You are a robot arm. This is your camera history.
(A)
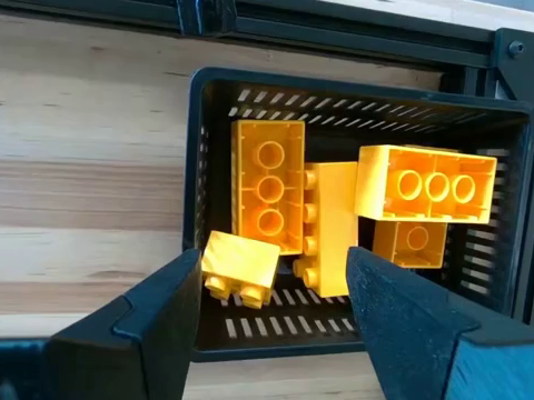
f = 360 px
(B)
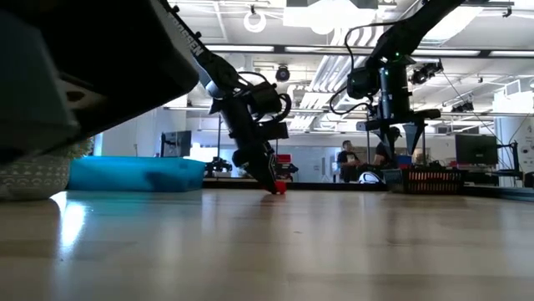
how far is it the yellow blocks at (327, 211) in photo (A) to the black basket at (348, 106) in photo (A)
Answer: 48 millimeters
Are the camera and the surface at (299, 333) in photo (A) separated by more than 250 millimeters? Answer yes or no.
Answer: no
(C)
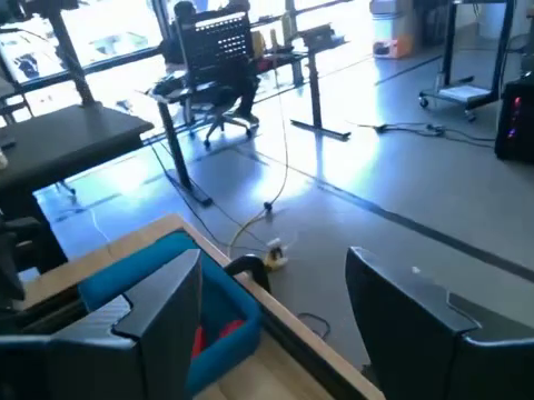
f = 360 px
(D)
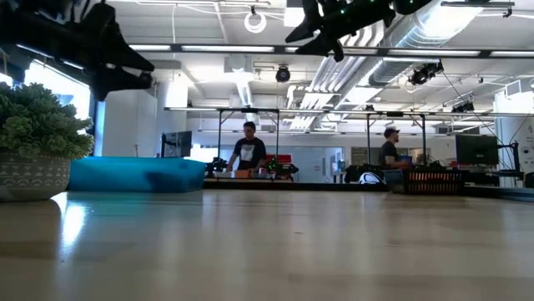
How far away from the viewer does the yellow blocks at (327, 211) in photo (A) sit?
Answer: 170 millimeters
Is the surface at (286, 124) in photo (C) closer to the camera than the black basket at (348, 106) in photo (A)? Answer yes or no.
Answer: no
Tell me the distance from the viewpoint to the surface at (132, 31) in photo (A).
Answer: 169 millimeters
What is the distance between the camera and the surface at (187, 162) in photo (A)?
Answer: 129 millimeters
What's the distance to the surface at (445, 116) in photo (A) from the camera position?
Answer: 173 millimeters
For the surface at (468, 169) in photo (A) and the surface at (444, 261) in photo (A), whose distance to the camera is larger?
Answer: the surface at (444, 261) in photo (A)
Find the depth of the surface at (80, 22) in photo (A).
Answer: 162 millimeters
